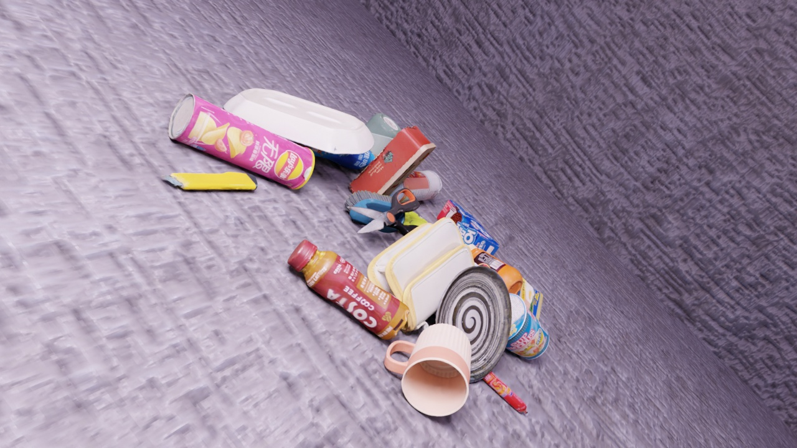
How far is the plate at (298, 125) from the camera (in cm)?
98.9
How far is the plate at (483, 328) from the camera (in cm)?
87.5
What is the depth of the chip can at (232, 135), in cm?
85.5
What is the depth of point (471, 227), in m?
1.220
